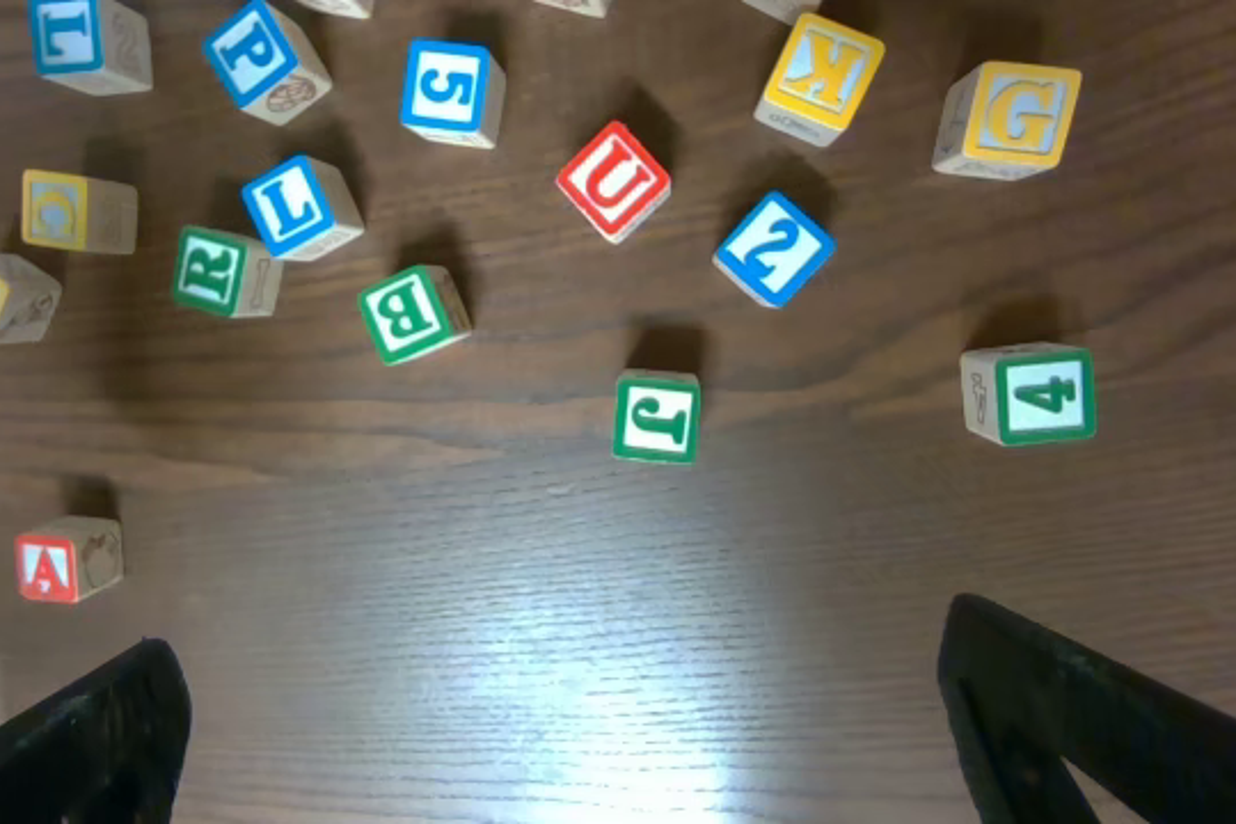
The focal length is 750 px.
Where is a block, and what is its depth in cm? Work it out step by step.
Pixel: (1031, 403)
Edge pixels: (1025, 344), (1033, 442)
Size in pixels = √((1033 - 1025)² + (442 - 344)²) = 98 px
Physical size ≈ 3.3 cm
Depth = focal length · physical size / size in pixels = 750 · 3.3 / 98 = 25.3 cm
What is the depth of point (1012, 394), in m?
0.25
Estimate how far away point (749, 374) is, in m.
0.29
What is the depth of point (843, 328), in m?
0.28
